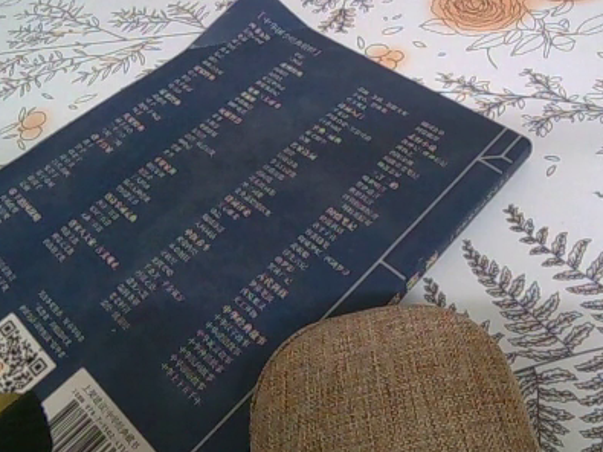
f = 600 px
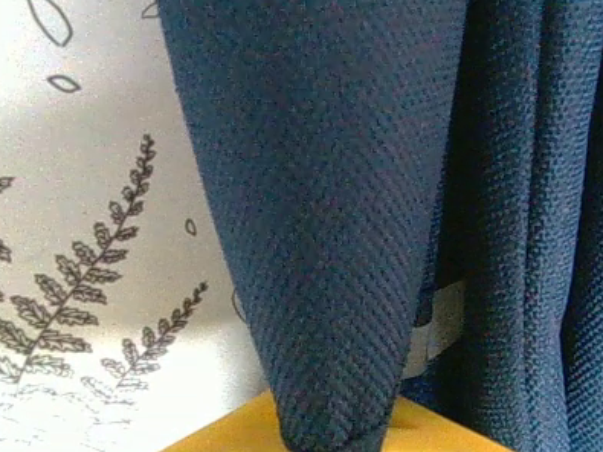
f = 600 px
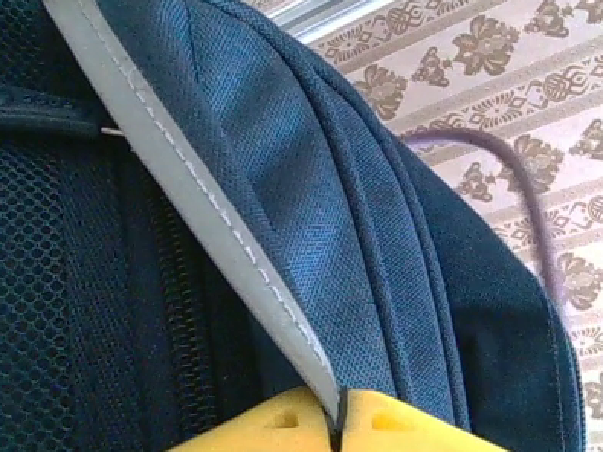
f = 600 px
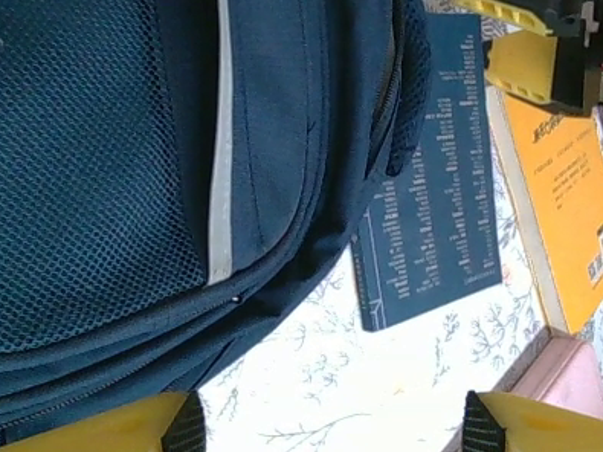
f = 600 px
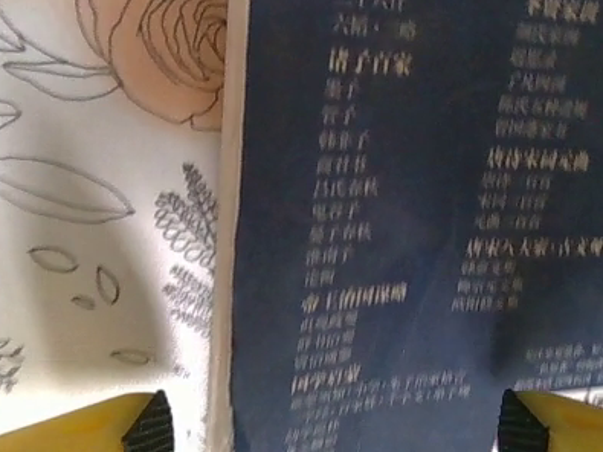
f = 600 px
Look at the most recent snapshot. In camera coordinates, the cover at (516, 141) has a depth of 8.2cm.
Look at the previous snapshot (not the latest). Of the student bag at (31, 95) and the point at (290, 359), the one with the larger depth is the point at (290, 359).
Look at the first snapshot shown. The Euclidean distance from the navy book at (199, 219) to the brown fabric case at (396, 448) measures 9.8cm.
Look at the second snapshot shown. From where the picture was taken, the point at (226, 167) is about 6.5cm away.
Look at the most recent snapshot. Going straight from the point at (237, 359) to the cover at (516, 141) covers 5.0cm.
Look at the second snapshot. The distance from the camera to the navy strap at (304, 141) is 6.2cm.
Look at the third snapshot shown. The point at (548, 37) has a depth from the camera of 61.7cm.
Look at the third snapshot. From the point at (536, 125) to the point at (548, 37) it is 9.5cm.
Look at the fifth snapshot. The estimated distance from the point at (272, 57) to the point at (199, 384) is 6.1cm.
